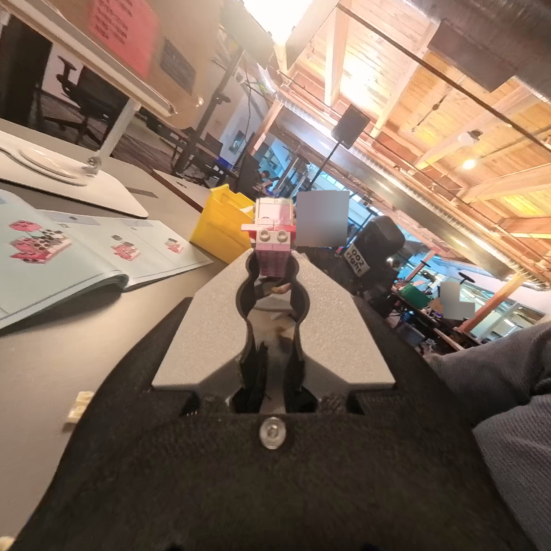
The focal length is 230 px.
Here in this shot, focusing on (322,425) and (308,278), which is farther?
(308,278)

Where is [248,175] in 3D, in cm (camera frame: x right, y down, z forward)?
(-26.8, -99.7, 232.7)

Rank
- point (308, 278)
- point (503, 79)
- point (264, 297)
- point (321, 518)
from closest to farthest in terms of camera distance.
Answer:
1. point (321, 518)
2. point (308, 278)
3. point (264, 297)
4. point (503, 79)

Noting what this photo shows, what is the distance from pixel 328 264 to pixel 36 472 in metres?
0.285

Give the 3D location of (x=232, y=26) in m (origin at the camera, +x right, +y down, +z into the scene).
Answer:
(-0.127, -0.739, 0.692)

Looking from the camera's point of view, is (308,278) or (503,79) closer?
(308,278)

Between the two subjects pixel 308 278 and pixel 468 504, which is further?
pixel 308 278

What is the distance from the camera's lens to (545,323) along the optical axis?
0.313 metres

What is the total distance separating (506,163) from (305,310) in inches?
224.32

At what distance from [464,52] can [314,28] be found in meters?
2.187

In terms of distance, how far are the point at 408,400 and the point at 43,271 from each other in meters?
0.228

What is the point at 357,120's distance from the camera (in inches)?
87.93

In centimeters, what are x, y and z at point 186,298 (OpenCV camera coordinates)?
(-3.6, 0.9, 9.4)

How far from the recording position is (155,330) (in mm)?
80

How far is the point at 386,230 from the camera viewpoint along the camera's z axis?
25.0cm

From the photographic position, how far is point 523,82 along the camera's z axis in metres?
1.808

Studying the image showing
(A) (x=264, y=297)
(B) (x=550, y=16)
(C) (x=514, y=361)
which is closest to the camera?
(A) (x=264, y=297)

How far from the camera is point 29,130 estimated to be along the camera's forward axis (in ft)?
1.299

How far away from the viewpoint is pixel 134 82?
1.015ft

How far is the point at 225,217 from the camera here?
402mm

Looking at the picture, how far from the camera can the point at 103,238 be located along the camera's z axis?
0.876ft

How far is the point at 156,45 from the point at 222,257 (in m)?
0.322

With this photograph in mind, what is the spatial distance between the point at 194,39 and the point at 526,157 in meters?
5.226
